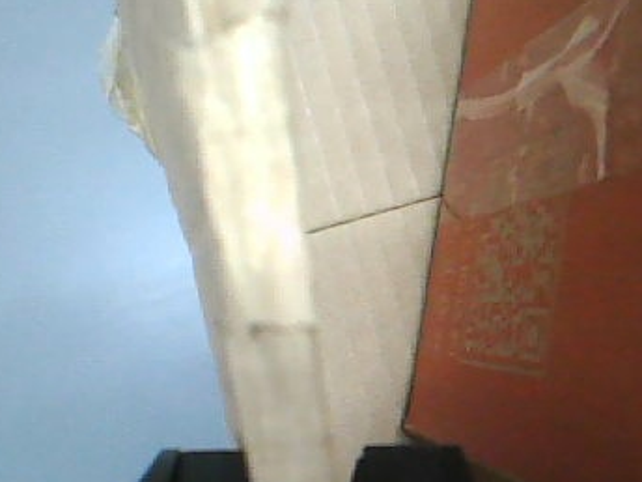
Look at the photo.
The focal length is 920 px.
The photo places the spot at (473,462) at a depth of 24.6 centimeters.
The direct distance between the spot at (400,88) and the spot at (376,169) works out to 2.6 centimeters.
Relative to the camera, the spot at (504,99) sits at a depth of 25.6 centimeters.
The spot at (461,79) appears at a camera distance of 27.7 centimeters.
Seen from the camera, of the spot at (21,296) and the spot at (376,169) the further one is the spot at (21,296).
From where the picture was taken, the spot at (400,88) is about 27.8 centimeters away.
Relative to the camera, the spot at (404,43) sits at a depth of 27.9 centimeters.
